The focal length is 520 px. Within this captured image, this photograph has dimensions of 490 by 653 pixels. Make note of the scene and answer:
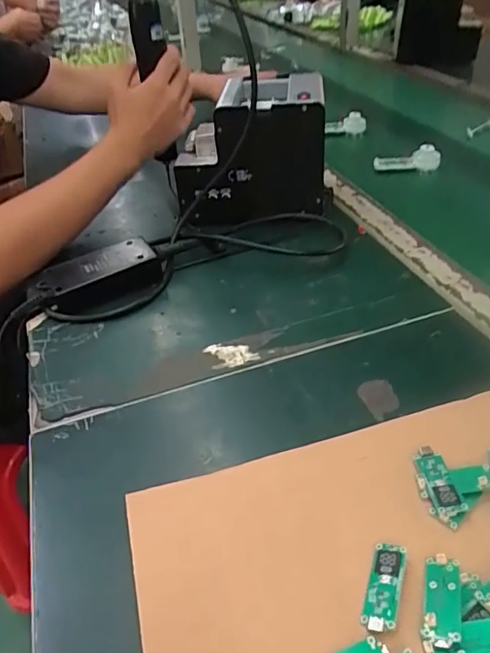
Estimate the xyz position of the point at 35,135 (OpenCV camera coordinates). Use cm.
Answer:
(-38.0, -34.6, 94.3)

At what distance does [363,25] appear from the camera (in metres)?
1.559

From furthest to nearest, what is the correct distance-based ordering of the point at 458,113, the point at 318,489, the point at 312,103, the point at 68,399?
the point at 458,113 → the point at 312,103 → the point at 68,399 → the point at 318,489

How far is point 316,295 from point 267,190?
18.0 cm

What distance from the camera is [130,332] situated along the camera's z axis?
0.505 meters

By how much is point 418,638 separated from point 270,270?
0.380 m

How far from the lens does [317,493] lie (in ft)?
1.176

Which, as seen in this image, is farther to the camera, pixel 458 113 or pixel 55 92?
pixel 458 113

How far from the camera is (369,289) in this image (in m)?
0.535

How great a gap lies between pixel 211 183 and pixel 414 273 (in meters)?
0.256

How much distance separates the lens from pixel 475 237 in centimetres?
103.6

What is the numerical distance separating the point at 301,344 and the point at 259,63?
1.122m

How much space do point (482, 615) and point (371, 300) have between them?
11.85 inches

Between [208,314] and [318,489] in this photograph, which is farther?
[208,314]

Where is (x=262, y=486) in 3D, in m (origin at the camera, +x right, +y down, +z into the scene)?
(0.012, 0.113, 0.366)

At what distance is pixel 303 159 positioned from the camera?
614 millimetres

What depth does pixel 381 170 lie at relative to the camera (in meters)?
0.769

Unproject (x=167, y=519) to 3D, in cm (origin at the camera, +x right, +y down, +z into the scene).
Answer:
(-5.3, 13.1, 35.3)

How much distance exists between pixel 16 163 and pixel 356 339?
0.893 m

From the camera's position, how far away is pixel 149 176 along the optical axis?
0.724 m

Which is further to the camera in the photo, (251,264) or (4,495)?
(4,495)

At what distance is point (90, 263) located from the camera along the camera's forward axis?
540 millimetres

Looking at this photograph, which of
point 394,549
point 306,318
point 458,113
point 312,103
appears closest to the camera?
point 394,549
